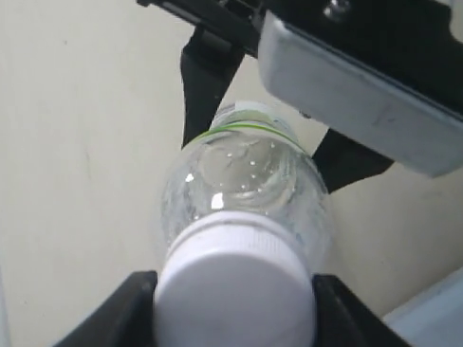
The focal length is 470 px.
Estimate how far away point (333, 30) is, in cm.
11.7
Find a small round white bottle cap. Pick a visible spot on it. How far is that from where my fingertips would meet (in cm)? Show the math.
Where the fingertips would meet: pixel (239, 308), depth ≈ 12.0 cm
Small round white bottle cap: pixel (207, 341), depth ≈ 8.3 cm
Forward = object depth - fingertip depth = 8.3 - 12.0 = -3.7 cm
Right of the fingertips ≈ -0.6 cm
Down from the fingertips ≈ -0.4 cm
Distance = sqrt(forward^2 + right^2 + down^2) = sqrt((-3.7)^2 + (-0.6)^2 + (-0.4)^2) = 3.8 cm
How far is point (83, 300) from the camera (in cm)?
41.5
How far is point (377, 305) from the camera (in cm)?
29.9
